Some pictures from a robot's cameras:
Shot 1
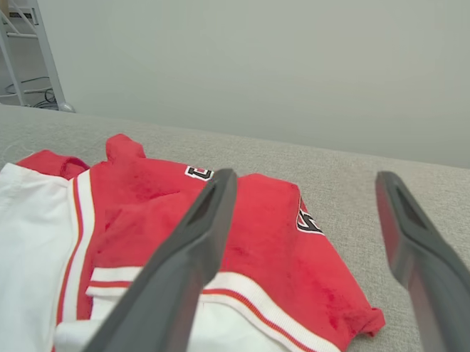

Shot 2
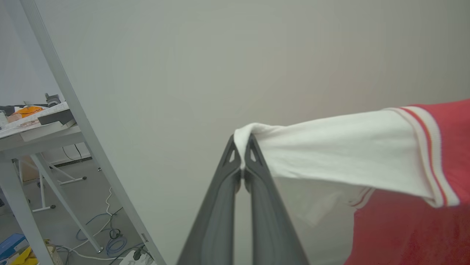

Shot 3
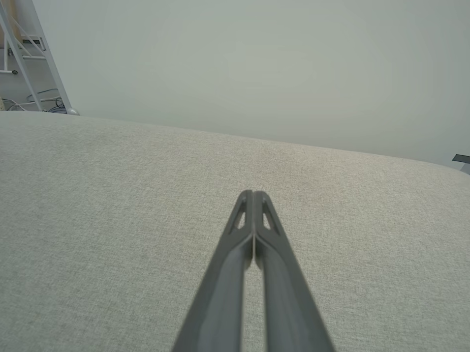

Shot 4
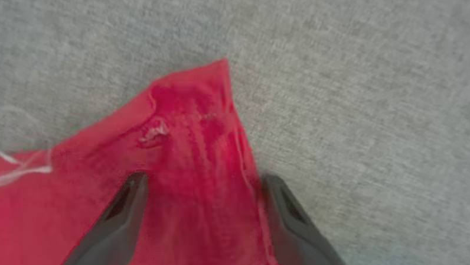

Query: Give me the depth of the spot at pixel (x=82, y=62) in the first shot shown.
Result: 79.6 cm
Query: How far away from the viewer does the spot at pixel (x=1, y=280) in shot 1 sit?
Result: 26.3 cm
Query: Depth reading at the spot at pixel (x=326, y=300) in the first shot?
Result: 21.3 cm
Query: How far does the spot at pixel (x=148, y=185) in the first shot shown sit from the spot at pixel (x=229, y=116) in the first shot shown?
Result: 45.7 cm
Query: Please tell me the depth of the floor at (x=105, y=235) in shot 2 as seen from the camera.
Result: 110.0 cm
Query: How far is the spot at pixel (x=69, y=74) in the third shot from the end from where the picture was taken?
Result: 28.1 cm
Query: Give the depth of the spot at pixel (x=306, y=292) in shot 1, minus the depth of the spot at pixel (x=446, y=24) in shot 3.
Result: -21.2 cm
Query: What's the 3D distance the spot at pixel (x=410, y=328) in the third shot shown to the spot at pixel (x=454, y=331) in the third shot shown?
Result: 4.0 cm
